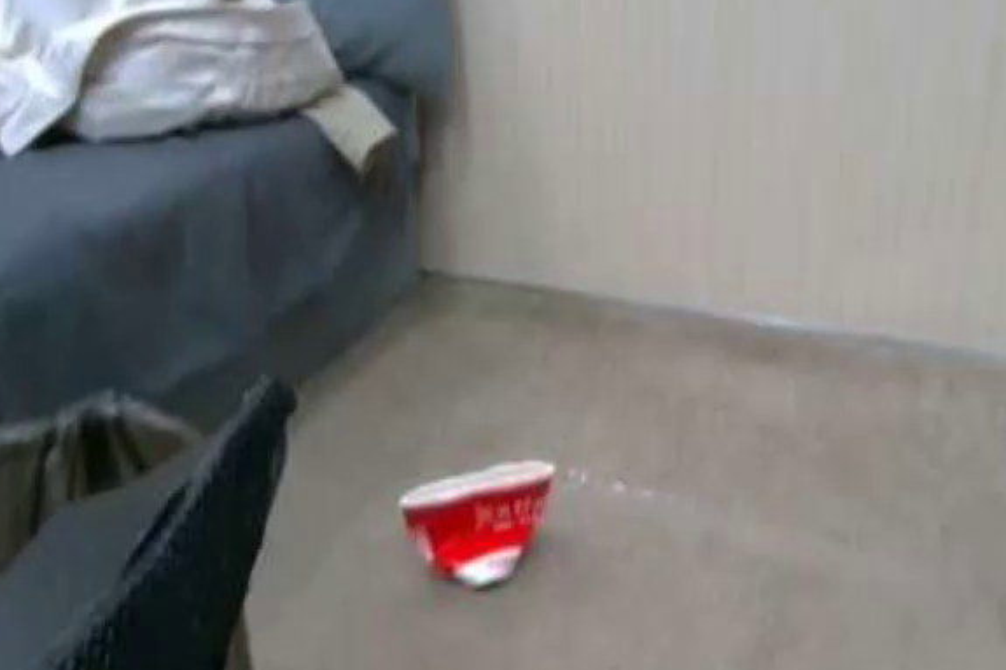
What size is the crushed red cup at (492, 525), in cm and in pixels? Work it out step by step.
Real span ≈ 13.3 cm
Edge pixels: (417, 545), (542, 513)
Apparent span = √((542 - 417)² + (545 - 513)²) = 129 px
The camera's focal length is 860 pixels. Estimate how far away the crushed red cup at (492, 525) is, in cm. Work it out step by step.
Depth = focal length · real span / apparent span = 860 · 13.3 / 129 = 88.7 cm
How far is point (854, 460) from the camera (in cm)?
104.0
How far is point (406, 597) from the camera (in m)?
0.88
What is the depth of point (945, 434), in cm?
108.2
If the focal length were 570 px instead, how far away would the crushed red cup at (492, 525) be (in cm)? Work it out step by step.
Depth = focal length · real span / apparent span = 570 · 13.3 / 129 = 58.8 cm
